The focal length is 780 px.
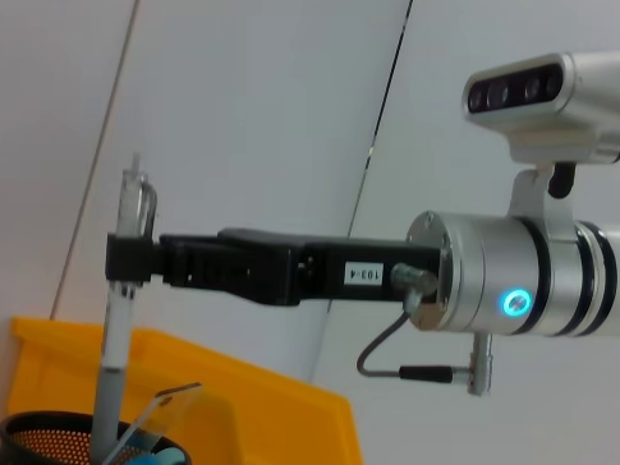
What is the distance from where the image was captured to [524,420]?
779 millimetres

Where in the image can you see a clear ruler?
(155,415)

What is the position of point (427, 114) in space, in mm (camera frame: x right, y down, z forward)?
(130, -131, 871)

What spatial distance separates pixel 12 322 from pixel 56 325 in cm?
3.2

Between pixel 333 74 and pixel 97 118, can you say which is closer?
pixel 97 118

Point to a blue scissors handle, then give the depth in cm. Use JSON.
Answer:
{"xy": [142, 463], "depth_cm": 31.1}

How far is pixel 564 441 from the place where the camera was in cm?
76.1

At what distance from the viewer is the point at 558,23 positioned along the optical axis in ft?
2.70

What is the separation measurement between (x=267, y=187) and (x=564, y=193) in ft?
1.34

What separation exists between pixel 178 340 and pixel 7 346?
13.7cm

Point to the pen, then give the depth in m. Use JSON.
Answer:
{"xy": [111, 362], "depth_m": 0.350}

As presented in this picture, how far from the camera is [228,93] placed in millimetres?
647

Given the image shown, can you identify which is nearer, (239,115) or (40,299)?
(40,299)

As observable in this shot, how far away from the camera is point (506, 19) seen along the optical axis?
2.783 ft

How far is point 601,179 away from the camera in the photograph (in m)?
0.78

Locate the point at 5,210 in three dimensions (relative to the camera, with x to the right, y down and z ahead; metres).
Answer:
(-0.189, -0.014, 0.480)

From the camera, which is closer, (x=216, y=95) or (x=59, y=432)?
(x=59, y=432)

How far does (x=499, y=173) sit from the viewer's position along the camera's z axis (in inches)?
32.53

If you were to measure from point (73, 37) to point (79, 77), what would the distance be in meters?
0.03

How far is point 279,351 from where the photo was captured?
815 millimetres
